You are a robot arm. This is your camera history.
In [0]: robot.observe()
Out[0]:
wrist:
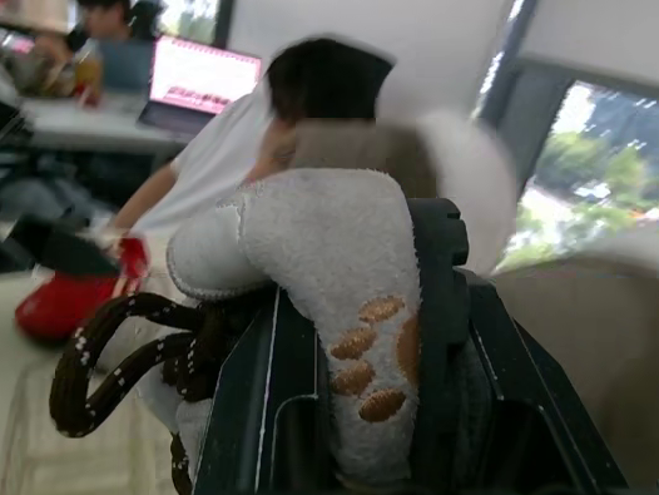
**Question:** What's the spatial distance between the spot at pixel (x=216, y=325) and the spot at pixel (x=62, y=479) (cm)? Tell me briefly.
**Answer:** Close to 33 cm.

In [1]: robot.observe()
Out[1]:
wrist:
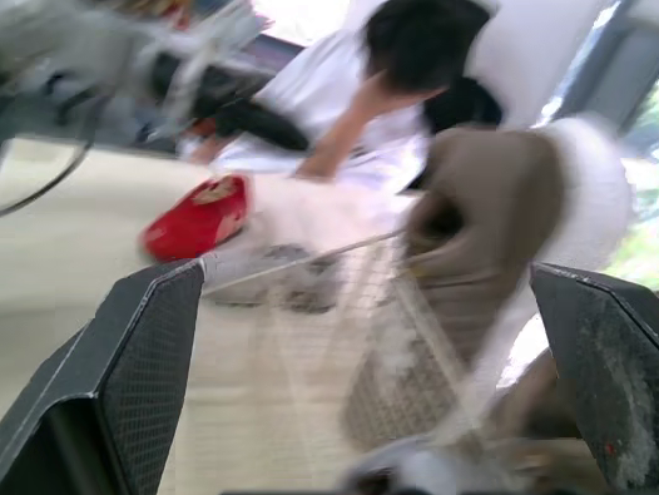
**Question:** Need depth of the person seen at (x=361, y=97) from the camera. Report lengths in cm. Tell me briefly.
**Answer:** The camera is 93 cm from the person seen at (x=361, y=97).

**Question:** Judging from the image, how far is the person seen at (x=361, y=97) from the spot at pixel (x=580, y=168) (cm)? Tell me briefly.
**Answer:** That's roughly 72 cm.

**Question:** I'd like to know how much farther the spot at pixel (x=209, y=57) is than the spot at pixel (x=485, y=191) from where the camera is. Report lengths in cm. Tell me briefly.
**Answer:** Roughly 10 cm.

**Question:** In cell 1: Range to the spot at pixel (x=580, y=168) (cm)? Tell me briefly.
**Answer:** I'd say 25 cm.

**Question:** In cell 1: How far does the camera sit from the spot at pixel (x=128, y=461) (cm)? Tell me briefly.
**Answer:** 7 cm.

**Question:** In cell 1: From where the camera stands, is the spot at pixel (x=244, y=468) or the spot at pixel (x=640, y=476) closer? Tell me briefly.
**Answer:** The spot at pixel (x=640, y=476) is in front.

